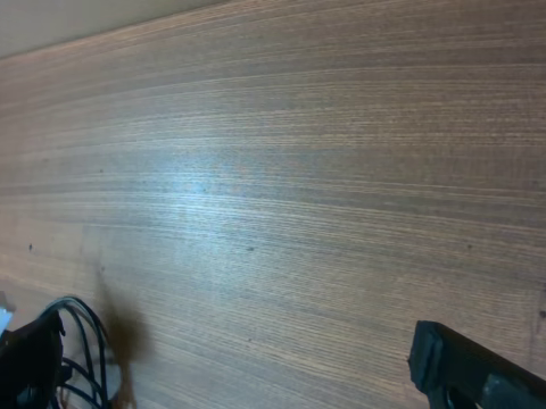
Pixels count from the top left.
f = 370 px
Estimate depth: the spot at pixel [200, 300].
A. 38.4 cm
B. 198.5 cm
C. 114.7 cm
D. 66.3 cm
-> A
Estimate depth: the spot at pixel [290, 61].
A. 70.3 cm
B. 37.9 cm
C. 20.5 cm
D. 130.3 cm
-> B
Estimate depth: the spot at pixel [231, 336].
A. 17.0 cm
B. 8.0 cm
C. 36.4 cm
D. 77.7 cm
-> C
Estimate depth: the spot at pixel [516, 76].
A. 29.7 cm
B. 55.3 cm
-> A
Estimate depth: the spot at pixel [499, 291].
A. 17.5 cm
B. 28.2 cm
C. 45.4 cm
D. 10.9 cm
-> B
Estimate depth: the spot at pixel [520, 222].
A. 28.3 cm
B. 17.1 cm
-> A
i need the depth for the spot at pixel [83, 86]
A. 51.4 cm
B. 23.9 cm
-> A
